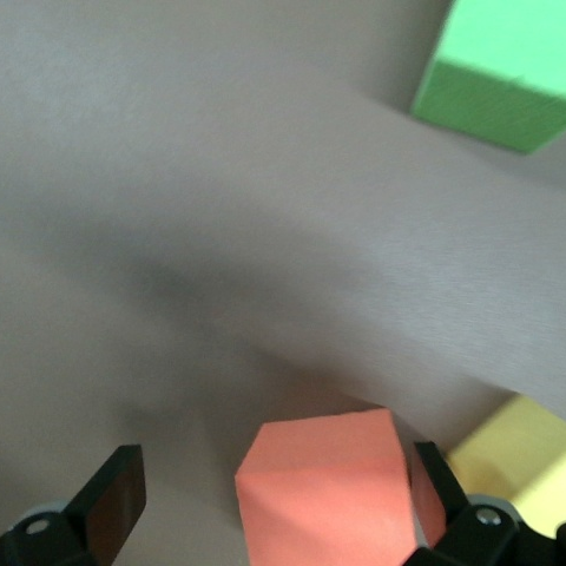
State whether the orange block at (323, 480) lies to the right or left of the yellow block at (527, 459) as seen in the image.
Left.

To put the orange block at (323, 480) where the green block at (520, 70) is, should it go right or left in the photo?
Right.

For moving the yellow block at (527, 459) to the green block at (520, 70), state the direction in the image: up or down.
Up.

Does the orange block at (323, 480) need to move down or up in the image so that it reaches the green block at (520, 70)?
Up.

